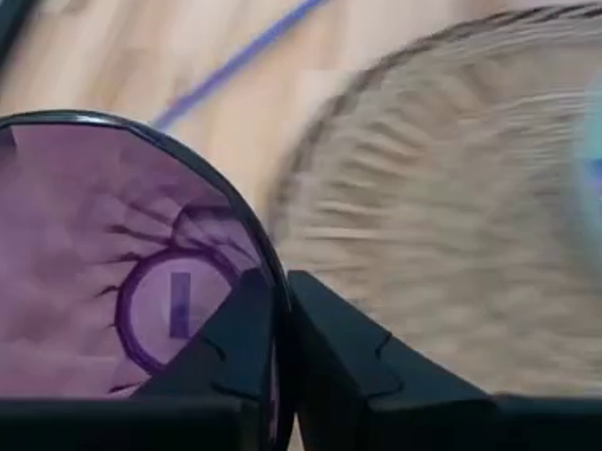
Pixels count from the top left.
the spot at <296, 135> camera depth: 34.0 cm
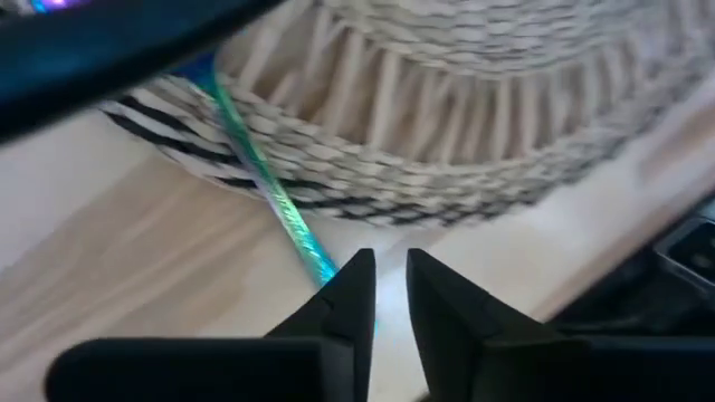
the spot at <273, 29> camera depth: 11.1 cm
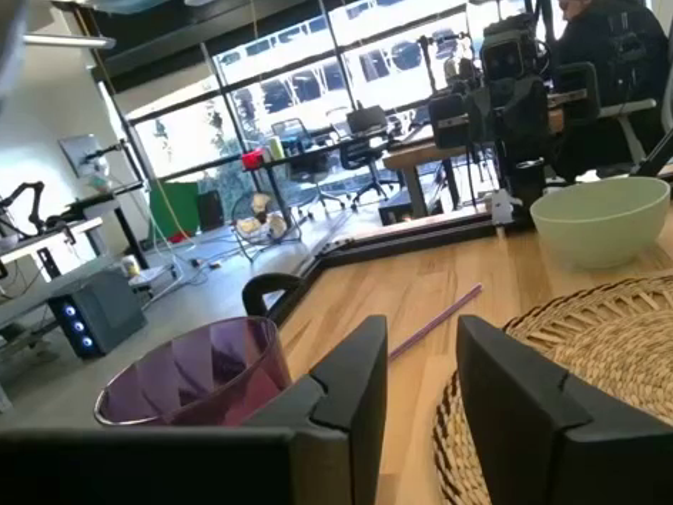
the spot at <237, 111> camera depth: 504.4 cm
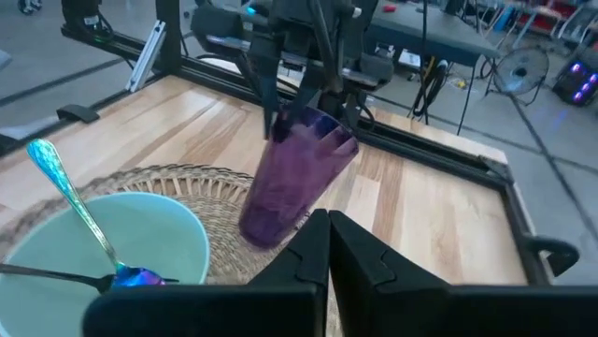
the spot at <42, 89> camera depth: 194.2 cm
